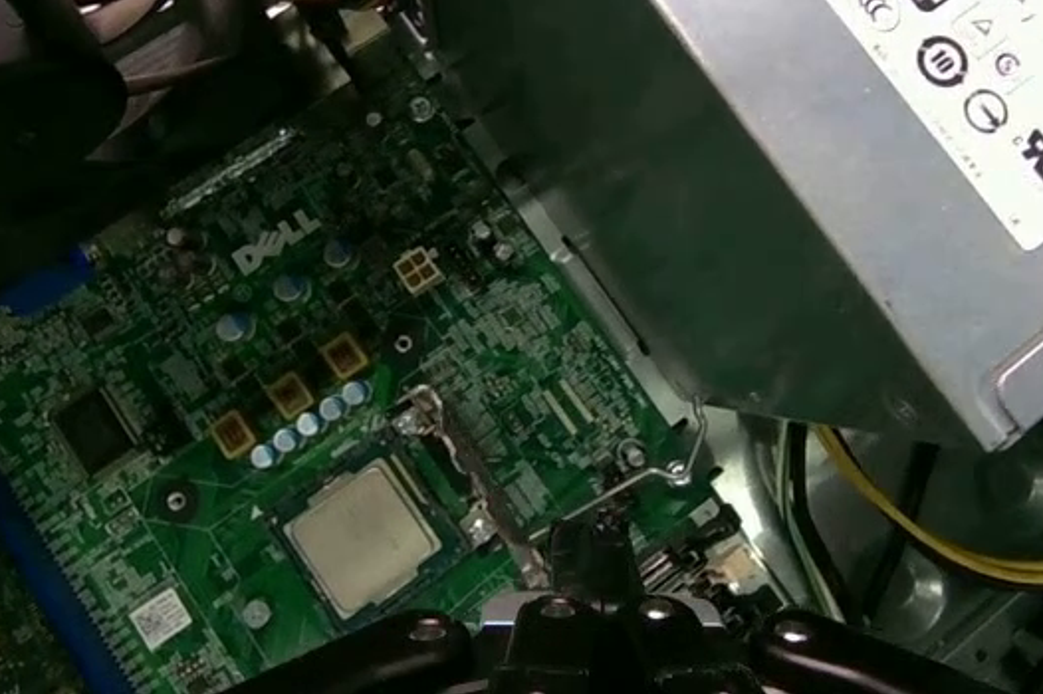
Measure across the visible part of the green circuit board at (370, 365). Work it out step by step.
True span ≈ 15.8 cm
Edges: (72, 583), (536, 244)
Span in pixels = √((536 − 72)² + (583 − 244)²) = 575 px
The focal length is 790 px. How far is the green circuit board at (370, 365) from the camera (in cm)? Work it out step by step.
Depth = focal length × true span / span in pixels = 790 × 15.8 / 575 = 21.7 cm
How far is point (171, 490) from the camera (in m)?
0.22
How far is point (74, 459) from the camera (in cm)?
21.4
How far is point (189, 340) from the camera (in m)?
0.22
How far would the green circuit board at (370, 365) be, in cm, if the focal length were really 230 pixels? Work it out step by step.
Depth = focal length × true span / span in pixels = 230 × 15.8 / 575 = 6.3 cm
